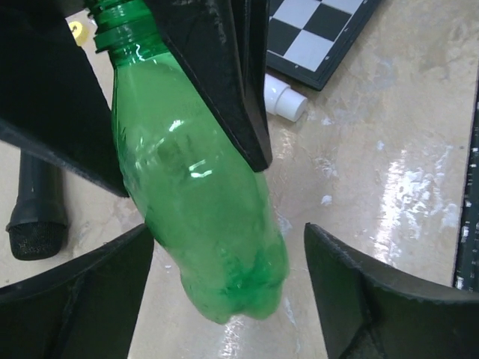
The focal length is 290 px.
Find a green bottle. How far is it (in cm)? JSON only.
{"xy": [202, 201], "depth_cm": 10.9}
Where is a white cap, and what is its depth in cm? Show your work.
Location: (283, 101)
Opposite edges: (275, 114), (288, 85)
Span in the image = √((288 - 275)² + (114 - 85)²) = 32 px
Actual span ≈ 2.9 cm
Depth = focal length × actual span / span in the image = 290 × 2.9 / 32 = 26.3 cm
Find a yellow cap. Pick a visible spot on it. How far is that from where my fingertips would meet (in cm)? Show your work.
Where the fingertips would meet: at (228, 230), depth ≈ 14.8 cm
Yellow cap: at (78, 30), depth ≈ 36.9 cm
Ahead = object depth - fingertip depth = 36.9 - 14.8 = 22.1 cm
Right of the fingertips ≈ -20.3 cm
Down from the fingertips ≈ -21.8 cm
Total distance = √(ahead² + right² + down²) = √(22.1² + (-20.3)² + (-21.8)²) = 37.1 cm
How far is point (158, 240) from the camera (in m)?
0.13
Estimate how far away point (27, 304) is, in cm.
6.0
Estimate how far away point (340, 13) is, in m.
0.28
